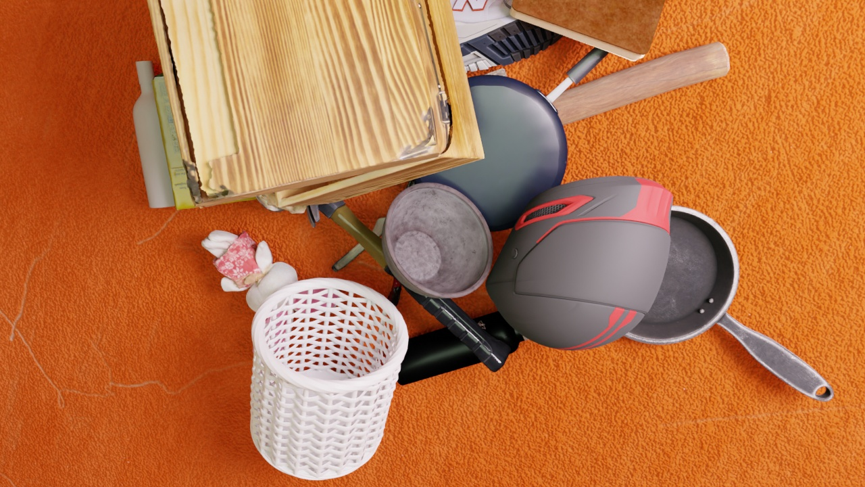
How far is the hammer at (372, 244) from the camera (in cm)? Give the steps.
Edges: (316, 204), (507, 358)
True size across the view ~ 31.8 cm
Size in the image = sqrt((507 - 316)**2 + (358 - 204)**2) = 245 px
Focal length ~ 620 px
Depth = focal length * true size / size in the image = 620 * 31.8 / 245 = 80.5 cm
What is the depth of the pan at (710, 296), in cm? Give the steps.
Edges: (631, 330), (833, 396)
True size across the view ~ 27.9 cm
Size in the image = sqrt((833 - 631)**2 + (396 - 330)**2) = 213 px
Depth = focal length * true size / size in the image = 620 * 27.9 / 213 = 81.2 cm
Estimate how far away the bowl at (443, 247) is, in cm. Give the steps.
Edges: (437, 183), (437, 298)
True size across the view ~ 14.1 cm
Size in the image = 298 - 183 = 115 px
Depth = focal length * true size / size in the image = 620 * 14.1 / 115 = 76.0 cm
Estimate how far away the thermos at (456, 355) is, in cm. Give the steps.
Edges: (398, 374), (522, 336)
True size across the view ~ 18.0 cm
Size in the image = sqrt((522 - 398)**2 + (374 - 336)**2) = 130 px
Depth = focal length * true size / size in the image = 620 * 18.0 / 130 = 85.8 cm
